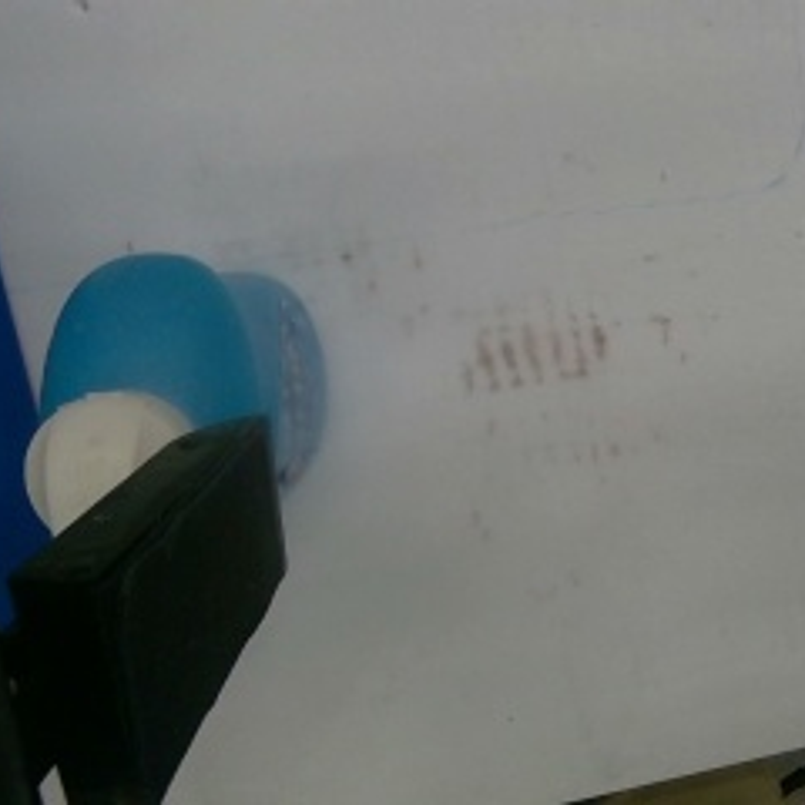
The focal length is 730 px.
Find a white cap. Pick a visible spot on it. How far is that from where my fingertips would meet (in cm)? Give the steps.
Where the fingertips would meet: at (568, 451), depth ≈ 11.4 cm
White cap: at (109, 427), depth ≈ 14.8 cm
Forward = object depth - fingertip depth = 14.8 - 11.4 = 3.4 cm
Right of the fingertips ≈ -9.1 cm
Down from the fingertips ≈ -0.3 cm
Straight-line distance = √(forward² + right² + down²) = √(3.4² + (-9.1)² + (-0.3)²) = 9.7 cm
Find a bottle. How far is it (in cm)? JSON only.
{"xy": [182, 353], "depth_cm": 17.4}
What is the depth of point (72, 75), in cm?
31.0
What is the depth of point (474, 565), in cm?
36.2
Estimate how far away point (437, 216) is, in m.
0.339
